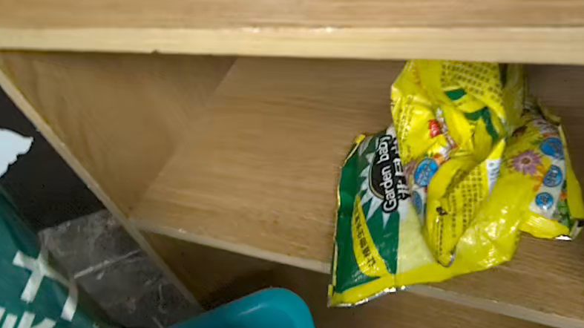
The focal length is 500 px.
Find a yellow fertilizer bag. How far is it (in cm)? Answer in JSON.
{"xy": [463, 178], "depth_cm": 22.0}
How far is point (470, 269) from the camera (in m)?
0.24
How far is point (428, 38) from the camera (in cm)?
14.9
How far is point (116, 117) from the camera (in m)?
0.33
